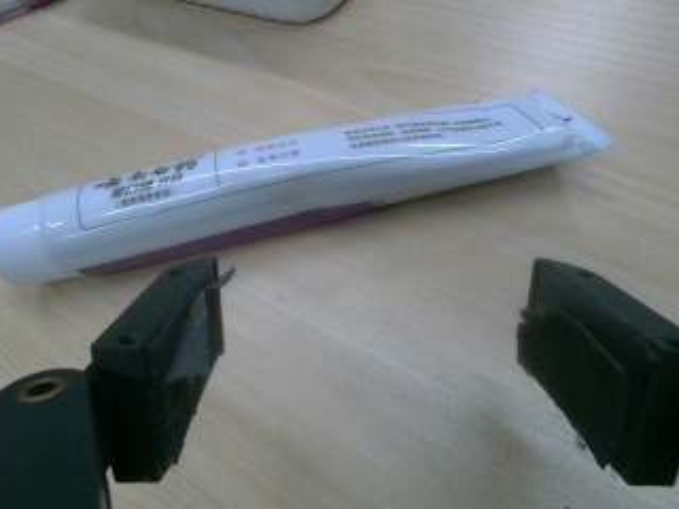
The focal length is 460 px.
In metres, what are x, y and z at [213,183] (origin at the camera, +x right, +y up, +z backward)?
(-0.039, 0.022, -0.142)

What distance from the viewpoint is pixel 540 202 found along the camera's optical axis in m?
0.161

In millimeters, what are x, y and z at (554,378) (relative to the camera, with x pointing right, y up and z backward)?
(41, -24, -88)

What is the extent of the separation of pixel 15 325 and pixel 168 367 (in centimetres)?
12.3

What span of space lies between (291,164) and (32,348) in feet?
0.350

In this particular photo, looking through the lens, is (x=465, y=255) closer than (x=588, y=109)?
Yes

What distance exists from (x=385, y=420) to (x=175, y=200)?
9.0 cm

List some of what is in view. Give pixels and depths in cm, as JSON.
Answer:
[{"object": "white toothpaste tube", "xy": [287, 185], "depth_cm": 14.3}]

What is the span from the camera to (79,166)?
0.642 feet

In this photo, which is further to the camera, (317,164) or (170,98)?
(170,98)

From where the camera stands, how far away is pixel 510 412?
0.125m

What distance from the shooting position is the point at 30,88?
232 millimetres

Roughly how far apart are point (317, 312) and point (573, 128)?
10.5 centimetres

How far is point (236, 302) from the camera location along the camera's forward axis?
5.98 inches

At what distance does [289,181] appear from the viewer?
143mm

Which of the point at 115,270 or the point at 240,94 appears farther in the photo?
the point at 240,94

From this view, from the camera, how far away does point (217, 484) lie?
12.3 centimetres

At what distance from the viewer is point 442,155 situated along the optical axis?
5.74 inches
